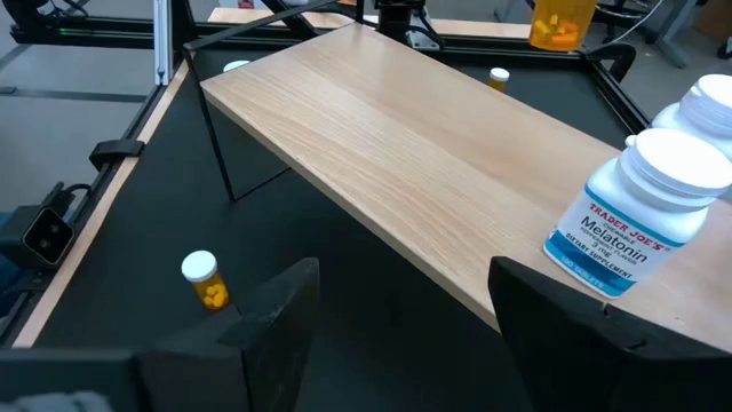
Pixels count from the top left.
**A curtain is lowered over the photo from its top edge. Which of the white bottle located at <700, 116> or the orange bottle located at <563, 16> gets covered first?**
the orange bottle

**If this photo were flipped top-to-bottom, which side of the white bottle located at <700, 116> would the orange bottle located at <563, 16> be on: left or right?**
left

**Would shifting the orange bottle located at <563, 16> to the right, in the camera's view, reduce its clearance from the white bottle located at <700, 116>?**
yes

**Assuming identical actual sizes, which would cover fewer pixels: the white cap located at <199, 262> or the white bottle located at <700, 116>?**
the white cap

